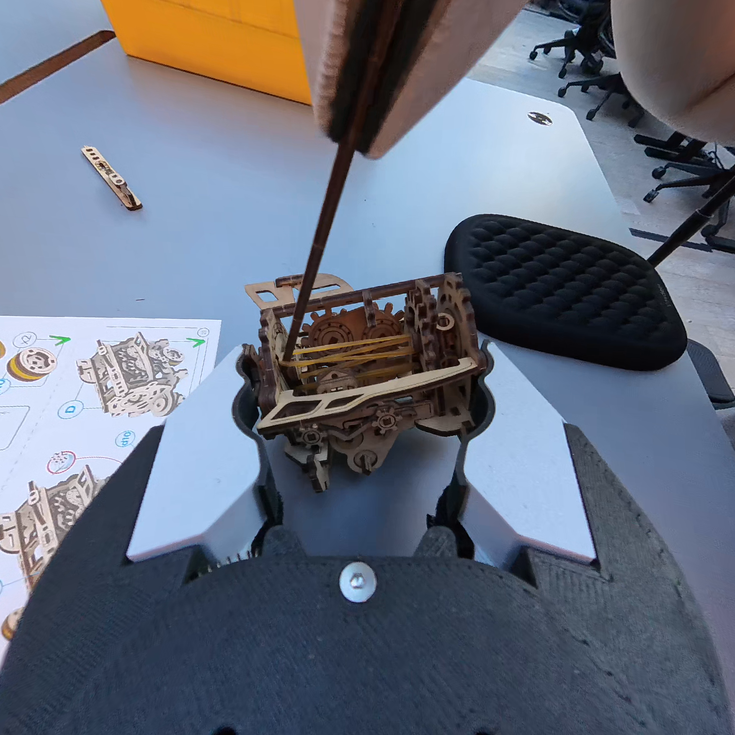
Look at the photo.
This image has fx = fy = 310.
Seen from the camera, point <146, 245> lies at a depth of 20.8 centimetres.
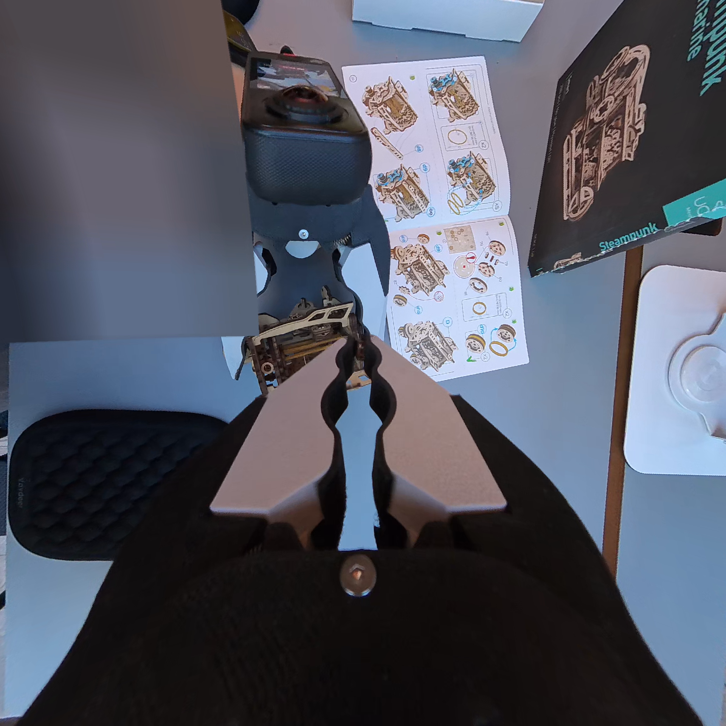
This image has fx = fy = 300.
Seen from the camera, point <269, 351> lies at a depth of 22.1 centimetres.
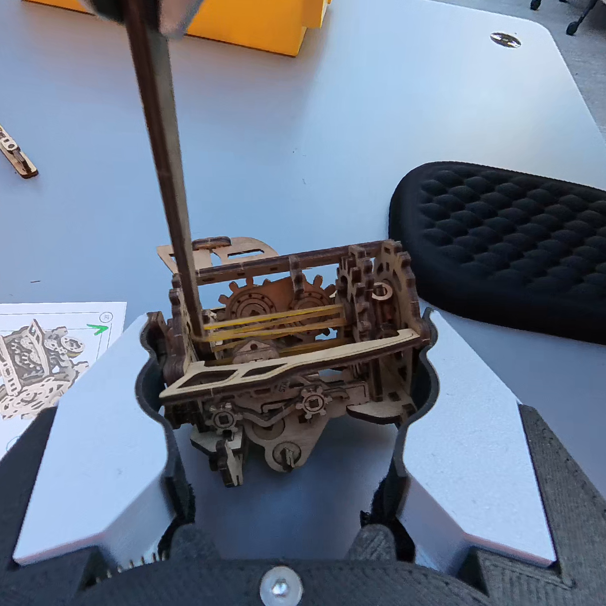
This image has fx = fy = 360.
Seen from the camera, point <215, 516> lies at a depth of 13.5 centimetres.
